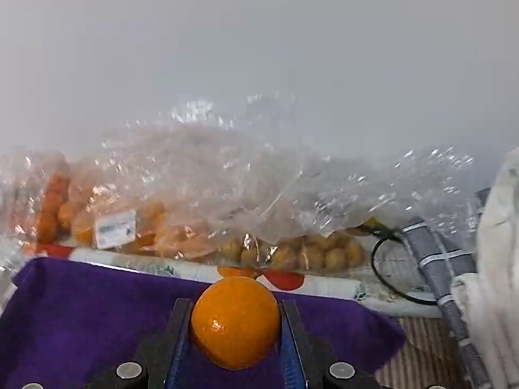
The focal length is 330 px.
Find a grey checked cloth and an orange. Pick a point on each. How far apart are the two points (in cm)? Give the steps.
Grey checked cloth: pixel (441, 261), depth ~ 25.6 cm
Orange: pixel (235, 318), depth ~ 10.0 cm
Offset across the image ~ 18.9 cm
Depth offset = 25.6 - 10.0 = 15.6 cm
Distance = sqrt(offset across the image**2 + depth offset**2) = sqrt(18.9**2 + 15.6**2) = 24.5 cm
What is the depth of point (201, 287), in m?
0.281
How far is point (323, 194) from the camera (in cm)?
27.5
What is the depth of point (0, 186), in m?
0.349
